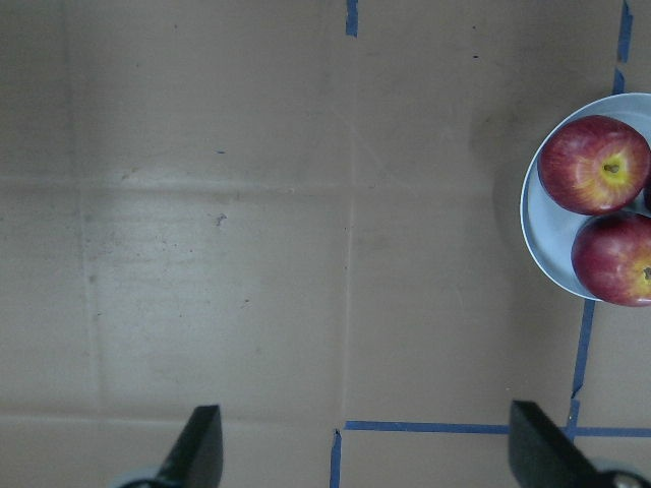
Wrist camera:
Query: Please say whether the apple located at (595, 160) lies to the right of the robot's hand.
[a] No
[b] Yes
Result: [b]
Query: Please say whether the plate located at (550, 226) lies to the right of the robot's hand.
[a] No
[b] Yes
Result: [b]
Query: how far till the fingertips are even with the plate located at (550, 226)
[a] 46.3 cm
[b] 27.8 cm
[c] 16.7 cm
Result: [b]
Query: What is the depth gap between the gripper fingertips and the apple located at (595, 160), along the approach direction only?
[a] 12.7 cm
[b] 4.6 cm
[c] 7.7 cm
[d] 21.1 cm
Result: [d]
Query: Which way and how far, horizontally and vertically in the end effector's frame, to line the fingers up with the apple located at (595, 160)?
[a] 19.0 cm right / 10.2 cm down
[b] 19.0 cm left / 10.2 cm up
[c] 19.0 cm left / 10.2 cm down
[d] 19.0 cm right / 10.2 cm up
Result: [d]
